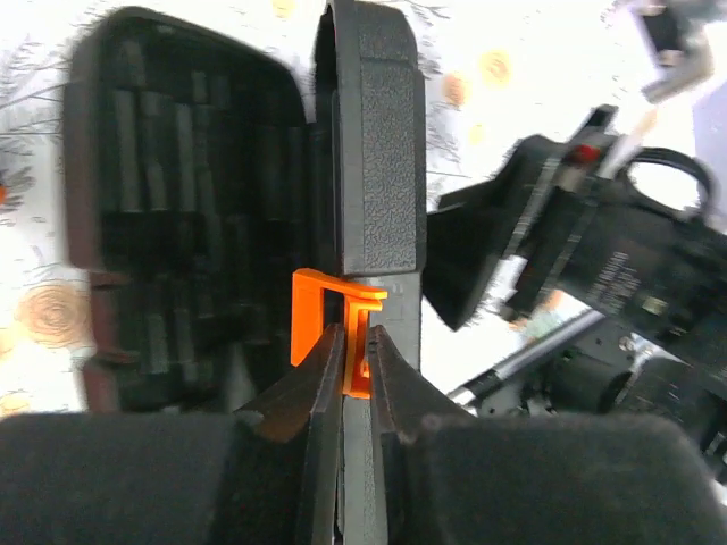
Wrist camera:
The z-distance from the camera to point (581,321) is 43.0 cm.
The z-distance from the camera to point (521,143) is 17.1 cm.
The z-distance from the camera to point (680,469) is 3.2 cm.
